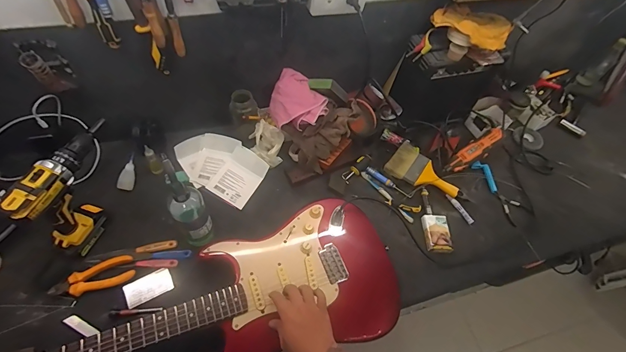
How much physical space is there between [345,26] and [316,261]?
0.565 m

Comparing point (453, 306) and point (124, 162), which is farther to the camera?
point (453, 306)

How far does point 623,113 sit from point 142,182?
61.09 inches

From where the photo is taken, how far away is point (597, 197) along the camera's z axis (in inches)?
35.77

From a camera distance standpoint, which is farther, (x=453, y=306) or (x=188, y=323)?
(x=453, y=306)

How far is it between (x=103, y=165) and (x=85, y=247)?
218 mm

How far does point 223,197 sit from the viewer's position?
772mm

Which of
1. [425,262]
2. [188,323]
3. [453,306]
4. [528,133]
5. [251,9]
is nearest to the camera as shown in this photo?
[188,323]

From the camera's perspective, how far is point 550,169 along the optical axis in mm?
949

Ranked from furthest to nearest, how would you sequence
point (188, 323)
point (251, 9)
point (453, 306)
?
point (453, 306), point (251, 9), point (188, 323)

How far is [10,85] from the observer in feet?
2.149

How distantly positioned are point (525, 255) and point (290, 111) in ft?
2.263

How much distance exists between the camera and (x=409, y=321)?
1.376 meters

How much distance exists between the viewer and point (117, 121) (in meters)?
0.781

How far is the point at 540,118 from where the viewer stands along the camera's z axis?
3.348ft

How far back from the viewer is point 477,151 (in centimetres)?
90.3

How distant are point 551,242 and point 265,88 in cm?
82.8

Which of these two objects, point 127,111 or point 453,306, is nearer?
point 127,111

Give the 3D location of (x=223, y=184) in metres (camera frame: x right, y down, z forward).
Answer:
(-0.217, 0.020, 0.784)

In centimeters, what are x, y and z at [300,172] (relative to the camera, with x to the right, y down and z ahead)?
(-3.4, -1.0, 84.9)

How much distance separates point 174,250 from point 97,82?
398mm

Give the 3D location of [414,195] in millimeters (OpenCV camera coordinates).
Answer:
(268, 53, 857)

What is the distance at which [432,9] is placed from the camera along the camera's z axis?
79.2 cm
